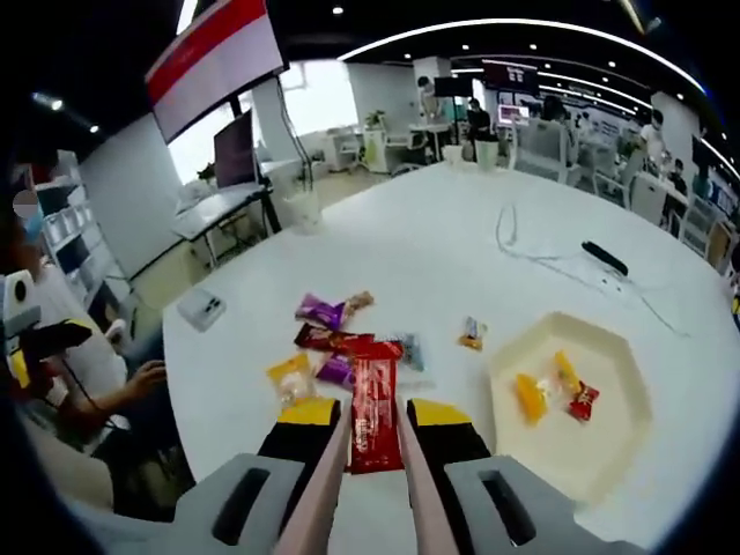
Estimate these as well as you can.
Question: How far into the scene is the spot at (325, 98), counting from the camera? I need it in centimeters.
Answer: 382.0 cm.

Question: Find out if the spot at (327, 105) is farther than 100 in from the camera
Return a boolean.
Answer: True

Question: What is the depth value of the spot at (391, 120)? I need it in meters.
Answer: 3.095 m.

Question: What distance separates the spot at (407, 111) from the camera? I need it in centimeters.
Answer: 485.1 cm.

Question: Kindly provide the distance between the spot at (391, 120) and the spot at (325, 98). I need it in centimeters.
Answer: 193.3 cm.

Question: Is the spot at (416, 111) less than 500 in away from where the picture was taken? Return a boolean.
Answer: True

